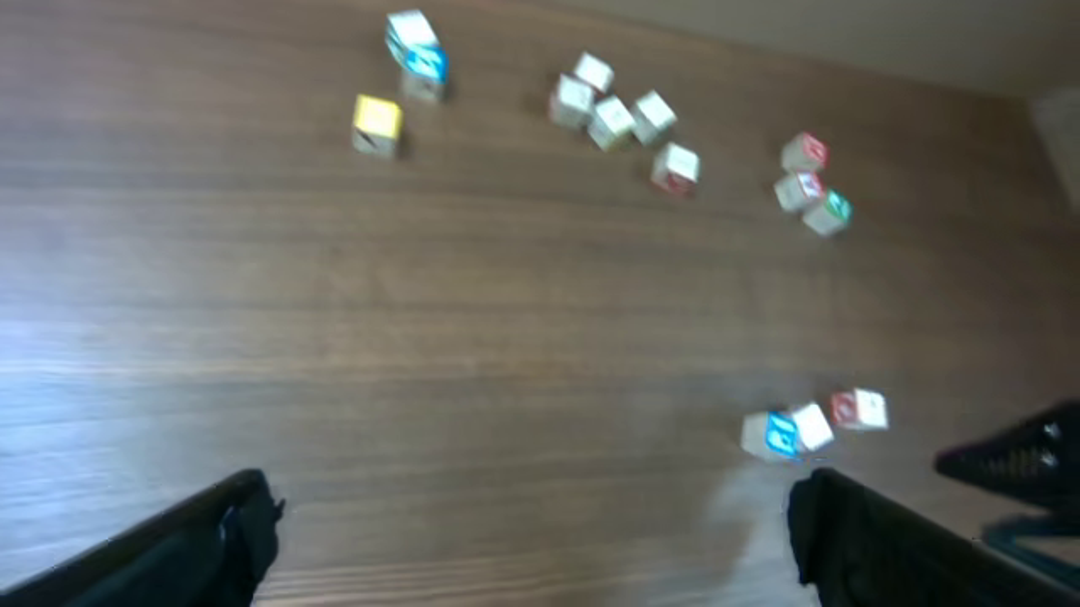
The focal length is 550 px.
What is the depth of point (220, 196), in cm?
39.9
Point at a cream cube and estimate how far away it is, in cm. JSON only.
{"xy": [804, 157], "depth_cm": 57.4}
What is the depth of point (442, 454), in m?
0.387
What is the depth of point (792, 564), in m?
0.443
